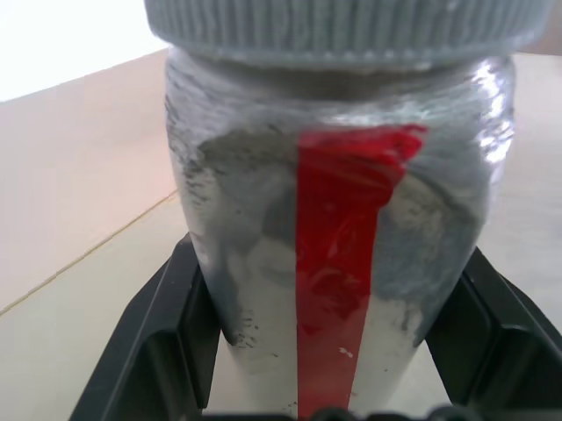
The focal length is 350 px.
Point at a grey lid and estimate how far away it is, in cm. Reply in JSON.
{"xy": [264, 32], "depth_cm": 5.1}
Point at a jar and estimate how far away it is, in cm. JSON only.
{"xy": [340, 131], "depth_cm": 5.6}
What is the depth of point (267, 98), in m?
0.06
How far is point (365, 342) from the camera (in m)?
0.07
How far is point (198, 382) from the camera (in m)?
0.07
